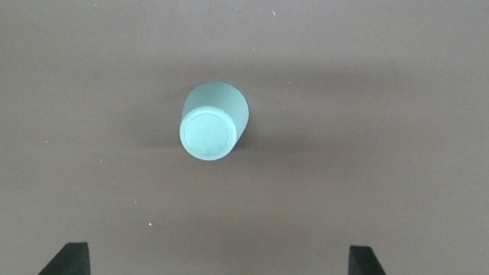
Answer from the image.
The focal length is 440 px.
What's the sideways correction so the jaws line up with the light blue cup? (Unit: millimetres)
left by 22

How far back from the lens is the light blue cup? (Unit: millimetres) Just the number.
428

